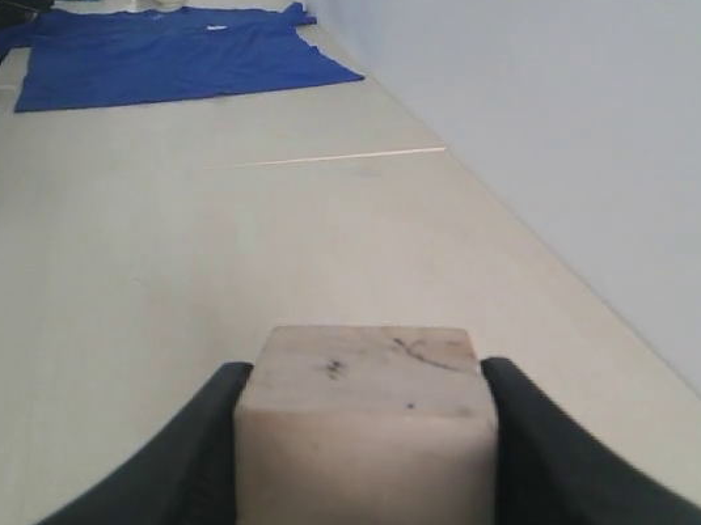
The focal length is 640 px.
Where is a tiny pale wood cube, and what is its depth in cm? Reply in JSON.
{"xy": [367, 424], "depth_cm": 10.2}
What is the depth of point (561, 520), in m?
0.075
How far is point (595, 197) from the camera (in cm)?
63.0
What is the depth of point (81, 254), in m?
0.673
